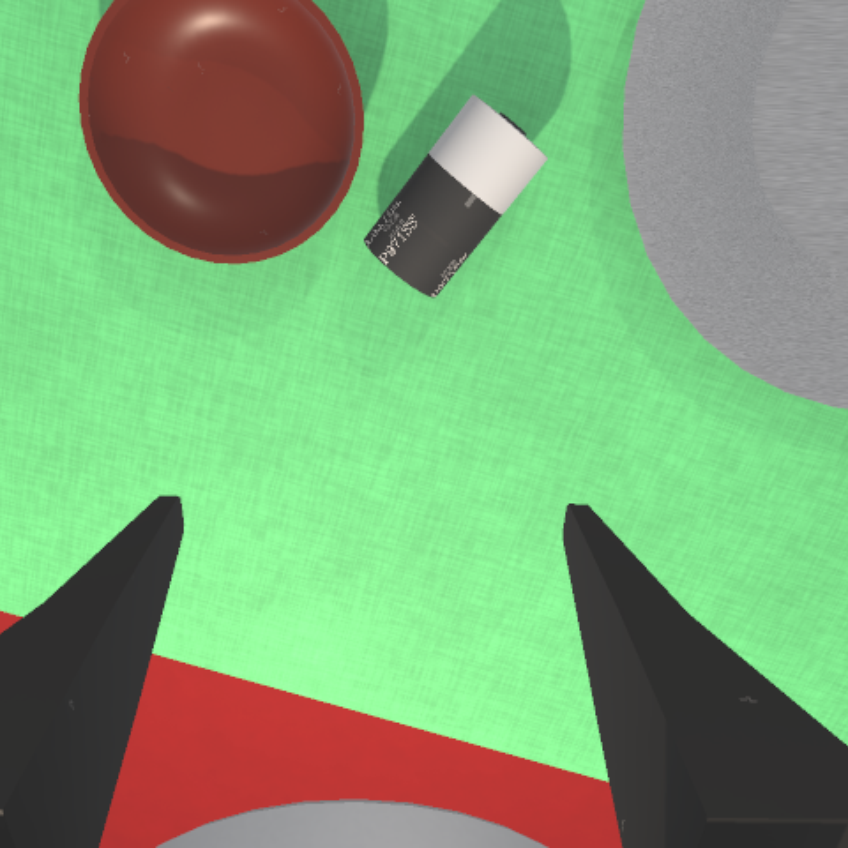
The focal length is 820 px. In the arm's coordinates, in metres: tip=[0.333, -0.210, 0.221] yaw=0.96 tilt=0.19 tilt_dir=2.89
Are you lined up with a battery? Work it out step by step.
Battery: at (454, 196)
Going straight down, the gripper lands at: (411, 325)
Gap right in the image ≈ 0.014 m
Gap up in the image ≈ 0.051 m
Image right, in the arm's axes = (cos(yaw), sin(yaw)) = (cos(0.96), sin(0.96)) = (0.574, 0.819)
Image up, in the arm's axes = (-sin(yaw), cos(yaw)) = (-0.819, 0.574)
Move = gap right · image right + gap up · image up = 0.014 · (0.574, 0.819) + 0.051 · (-0.819, 0.574) = (-0.034, 0.041) m
Target = tip + move = (0.333, -0.210) + (-0.034, 0.041) = (0.299, -0.169) m
Length of the move = √((-0.034)² + 0.041²) = 0.053 m
Lined up (within 0.02 m)? 0.053 ≥ 0.02, so no
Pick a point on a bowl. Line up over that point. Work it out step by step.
Bowl: at (221, 122)
Going straight down, the gripper lands at: (411, 325)
Gap right in the image ≈ -0.069 m
Gap up in the image ≈ 0.071 m
Image right, in the arm's axes = (cos(yaw), sin(yaw)) = (cos(0.96), sin(0.96)) = (0.574, 0.819)
Image up, in the arm's axes = (-sin(yaw), cos(yaw)) = (-0.819, 0.574)
Move = gap right · image right + gap up · image up = -0.069 · (0.574, 0.819) + 0.071 · (-0.819, 0.574) = (-0.098, -0.016) m
Target = tip + move = (0.333, -0.210) + (-0.098, -0.016) = (0.235, -0.226) m
Length of the move = √((-0.098)² + (-0.016)²) = 0.099 m
Lined up to begin with (within 0.02 m)? 0.099 ≥ 0.02, so no
